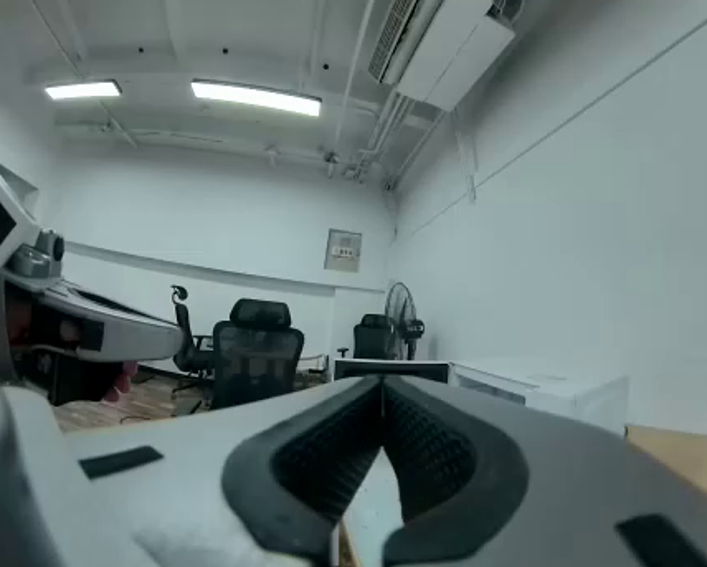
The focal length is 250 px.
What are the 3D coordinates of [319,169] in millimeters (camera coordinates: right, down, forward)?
(-506, -1583, 3275)

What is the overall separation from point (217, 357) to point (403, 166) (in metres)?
2.79

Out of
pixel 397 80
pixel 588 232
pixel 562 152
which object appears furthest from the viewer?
pixel 397 80

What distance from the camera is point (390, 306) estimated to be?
2232 millimetres

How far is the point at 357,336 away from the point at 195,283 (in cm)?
212.8

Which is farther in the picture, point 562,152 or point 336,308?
point 336,308

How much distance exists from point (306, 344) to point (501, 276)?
244.7cm

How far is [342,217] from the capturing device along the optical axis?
3279mm

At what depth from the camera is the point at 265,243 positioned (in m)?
3.10

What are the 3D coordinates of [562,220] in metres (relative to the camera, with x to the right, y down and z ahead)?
(0.997, -0.278, 0.921)

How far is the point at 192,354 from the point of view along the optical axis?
244.1cm

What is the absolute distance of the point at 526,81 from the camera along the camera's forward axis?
1.08 metres

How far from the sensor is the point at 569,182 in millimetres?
871

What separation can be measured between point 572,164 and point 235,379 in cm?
212.5

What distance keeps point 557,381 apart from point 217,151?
4066 mm

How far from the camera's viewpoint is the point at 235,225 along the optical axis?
3.04 metres

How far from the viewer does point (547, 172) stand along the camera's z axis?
3.267 ft

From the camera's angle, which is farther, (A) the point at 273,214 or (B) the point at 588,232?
(A) the point at 273,214

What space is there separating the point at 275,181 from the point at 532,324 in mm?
3293

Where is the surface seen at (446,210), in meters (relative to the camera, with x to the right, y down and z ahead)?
(0.824, -0.637, 2.036)

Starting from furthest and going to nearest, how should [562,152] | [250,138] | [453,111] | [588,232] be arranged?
[250,138] → [453,111] → [562,152] → [588,232]

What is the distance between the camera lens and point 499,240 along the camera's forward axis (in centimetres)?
137.4

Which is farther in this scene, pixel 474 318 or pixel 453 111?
pixel 453 111
